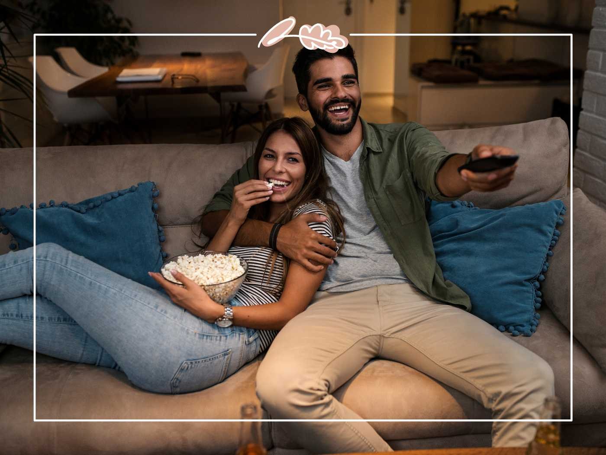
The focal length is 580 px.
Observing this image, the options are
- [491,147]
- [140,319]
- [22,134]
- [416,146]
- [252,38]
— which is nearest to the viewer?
[491,147]

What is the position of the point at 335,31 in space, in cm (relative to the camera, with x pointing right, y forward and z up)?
(7, 123, 42)

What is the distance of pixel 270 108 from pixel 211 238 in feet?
13.7

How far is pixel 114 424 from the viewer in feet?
4.28

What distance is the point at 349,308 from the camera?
1490 mm

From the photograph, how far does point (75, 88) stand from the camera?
3.39 m

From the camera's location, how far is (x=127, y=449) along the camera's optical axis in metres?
1.30

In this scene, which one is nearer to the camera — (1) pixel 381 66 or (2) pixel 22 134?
(2) pixel 22 134

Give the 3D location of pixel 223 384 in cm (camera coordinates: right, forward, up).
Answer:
(-19, 138, -37)

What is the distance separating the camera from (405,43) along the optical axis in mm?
6250

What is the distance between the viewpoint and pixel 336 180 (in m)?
1.65

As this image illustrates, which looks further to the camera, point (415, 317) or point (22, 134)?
point (22, 134)

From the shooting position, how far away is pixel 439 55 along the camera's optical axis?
750cm

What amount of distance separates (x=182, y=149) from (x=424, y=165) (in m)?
0.80

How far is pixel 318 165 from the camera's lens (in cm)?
159

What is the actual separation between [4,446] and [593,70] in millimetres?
2191

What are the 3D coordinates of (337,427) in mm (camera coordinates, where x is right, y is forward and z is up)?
(73, 1226, -423)

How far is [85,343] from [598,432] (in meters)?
1.28

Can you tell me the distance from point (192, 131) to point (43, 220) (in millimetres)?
3971

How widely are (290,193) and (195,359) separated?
0.53 m

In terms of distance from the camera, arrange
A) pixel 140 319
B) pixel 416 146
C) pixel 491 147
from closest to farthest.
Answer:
pixel 491 147, pixel 140 319, pixel 416 146

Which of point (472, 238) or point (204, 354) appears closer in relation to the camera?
point (204, 354)

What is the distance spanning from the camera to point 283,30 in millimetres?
1158
